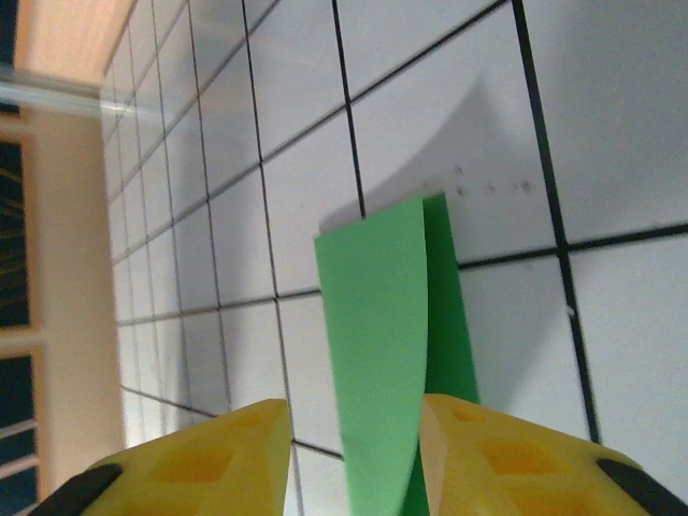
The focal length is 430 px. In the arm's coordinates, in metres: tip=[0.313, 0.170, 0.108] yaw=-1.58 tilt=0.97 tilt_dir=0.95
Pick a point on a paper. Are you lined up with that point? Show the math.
Paper: pixel (376, 323)
Spot straight below the gripper: (555, 357)
Error right in the image ≈ -0.093 m
Error up in the image ≈ 0.006 m
Image right, in the arm's axes = (cos(yaw), sin(yaw)) = (cos(-1.58), sin(-1.58)) = (-0.009, -1.000)
Image up, in the arm's axes = (-sin(yaw), cos(yaw)) = (1.000, -0.009)
Move = error right × image right + error up × image up = -0.093 × (-0.009, -1.000) + 0.006 × (1.000, -0.009) = (0.007, 0.093) m
Target = tip + move = (0.313, 0.170) + (0.007, 0.093) = (0.320, 0.263) m
Length of the move = √(0.007² + 0.093²) = 0.093 m
Lined up (within 0.02 m)? 0.093 ≥ 0.02, so no
